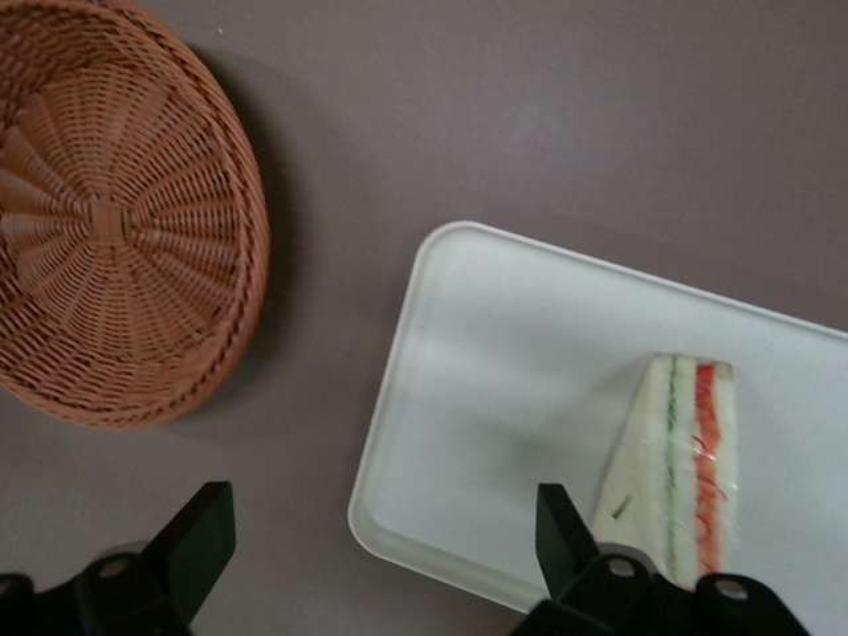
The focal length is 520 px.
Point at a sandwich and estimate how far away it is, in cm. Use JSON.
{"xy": [669, 464], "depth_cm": 29.1}
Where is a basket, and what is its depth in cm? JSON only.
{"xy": [114, 225], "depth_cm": 38.0}
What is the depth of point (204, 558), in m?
0.127
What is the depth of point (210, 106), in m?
0.302
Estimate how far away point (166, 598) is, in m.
0.088
